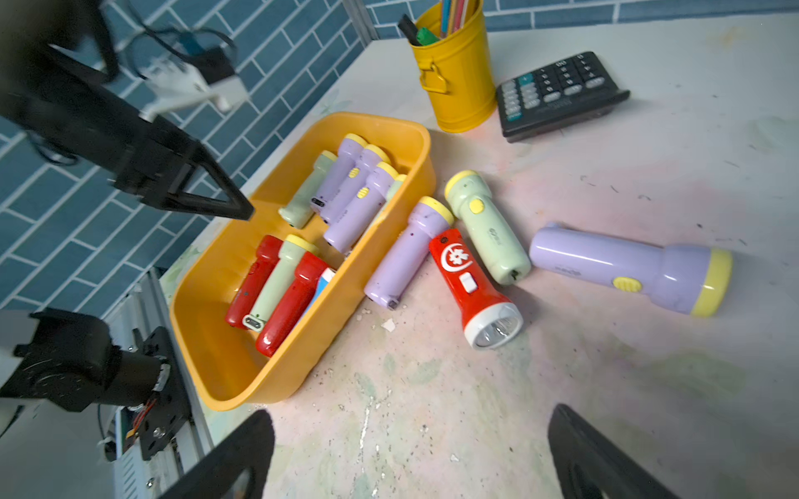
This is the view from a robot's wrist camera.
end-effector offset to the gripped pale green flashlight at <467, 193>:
right by 65 millimeters, up by 14 millimeters and forward by 230 millimeters
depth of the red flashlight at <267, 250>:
383 millimeters
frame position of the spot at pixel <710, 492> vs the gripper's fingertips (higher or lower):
lower
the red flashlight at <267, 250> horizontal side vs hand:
left
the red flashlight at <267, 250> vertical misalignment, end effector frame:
down by 74 millimeters
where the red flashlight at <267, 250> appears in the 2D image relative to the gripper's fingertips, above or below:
above
